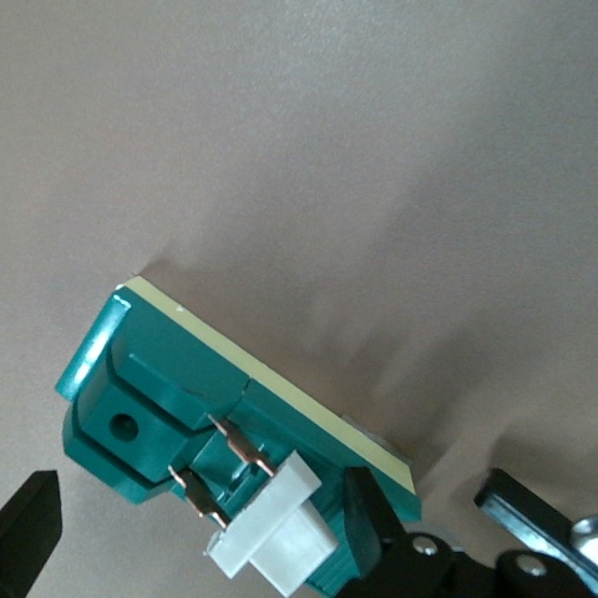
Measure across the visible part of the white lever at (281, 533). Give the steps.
Actual size ~ 2.4 cm
Endpoints: (249, 503), (316, 567)
Size in the image = sqrt((316 - 249)**2 + (567 - 503)**2) = 93 px
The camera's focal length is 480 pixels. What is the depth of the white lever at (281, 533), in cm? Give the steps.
Distance from the camera = focal length * actual size / size in the image = 480 * 2.4 / 93 = 12.4 cm
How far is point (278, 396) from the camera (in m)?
0.155
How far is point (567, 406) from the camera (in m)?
0.156
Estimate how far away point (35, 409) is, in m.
0.195
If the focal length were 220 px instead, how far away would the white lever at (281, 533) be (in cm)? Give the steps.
Distance from the camera = focal length * actual size / size in the image = 220 * 2.4 / 93 = 5.7 cm
